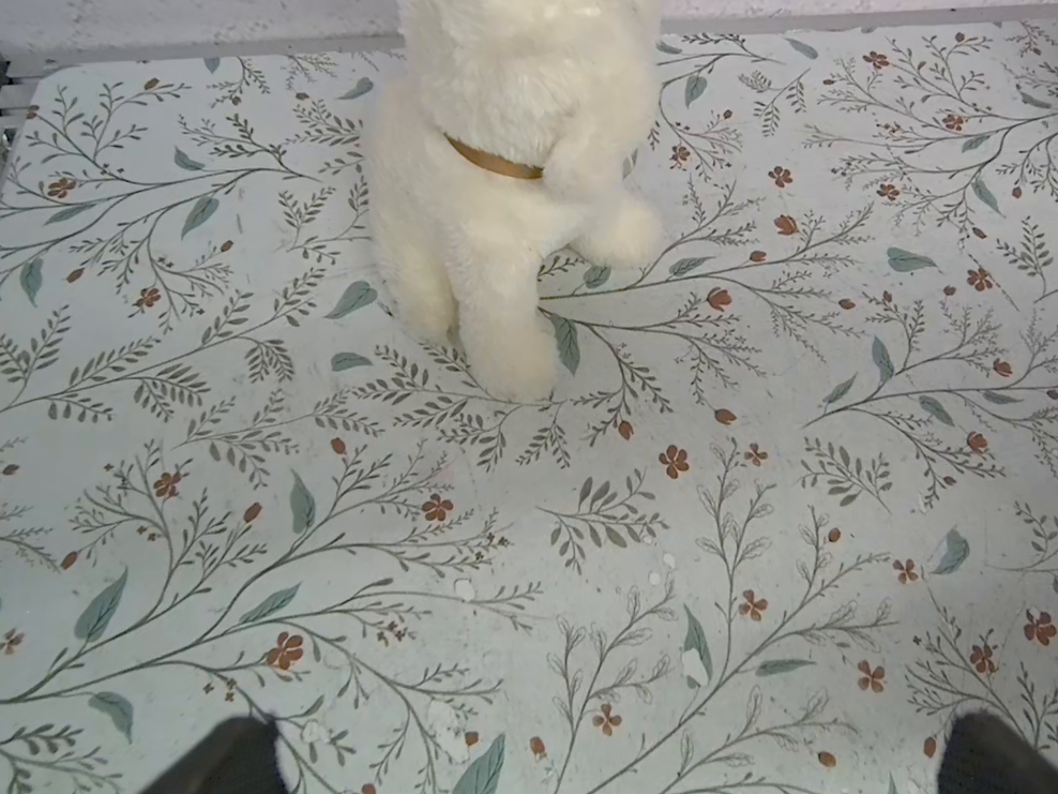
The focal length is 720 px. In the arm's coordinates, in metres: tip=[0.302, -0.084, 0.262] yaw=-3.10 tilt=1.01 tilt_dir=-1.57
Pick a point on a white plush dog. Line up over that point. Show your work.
White plush dog: at (502, 132)
Spot straight below the gripper: (588, 789)
Gap right in the picture ≈ -0.043 m
Gap up in the picture ≈ 0.211 m
Picture right, in the arm's axes = (cos(yaw), sin(yaw)) = (cos(-3.10), sin(-3.10)) = (-0.999, -0.042)
Picture up, in the arm's axes = (-sin(yaw), cos(yaw)) = (0.042, -0.999)
Move = gap right × picture right + gap up × picture up = -0.043 × (-0.999, -0.042) + 0.211 × (0.042, -0.999) = (0.052, -0.209) m
New position = tip + move = (0.302, -0.084) + (0.052, -0.209) = (0.354, -0.293) m
Distance to move = √(0.052² + (-0.209)²) = 0.215 m
Lined up before moving (within 0.02 m)? 0.215 ≥ 0.02, so no
